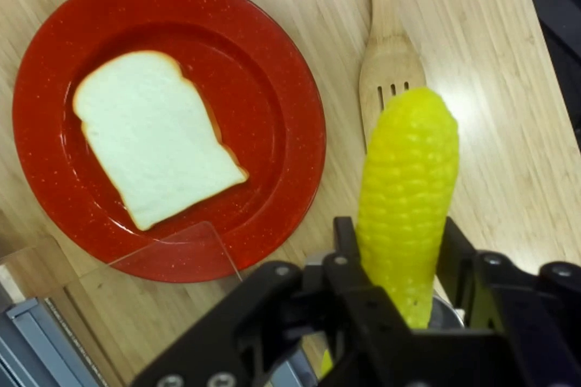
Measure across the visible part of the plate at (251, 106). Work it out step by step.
Actual size ≈ 25.8 cm
Edges: (15, 140), (325, 140)
Size in pixels = 325 - 15 = 310 px
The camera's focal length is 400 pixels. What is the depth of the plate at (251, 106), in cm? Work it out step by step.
Distance from the camera = focal length × actual size / size in pixels = 400 × 25.8 / 310 = 33.3 cm
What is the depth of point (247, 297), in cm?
10.5
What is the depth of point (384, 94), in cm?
33.9
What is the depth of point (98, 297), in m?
0.39
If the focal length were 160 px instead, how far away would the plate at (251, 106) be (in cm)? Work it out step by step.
Distance from the camera = focal length × actual size / size in pixels = 160 × 25.8 / 310 = 13.3 cm
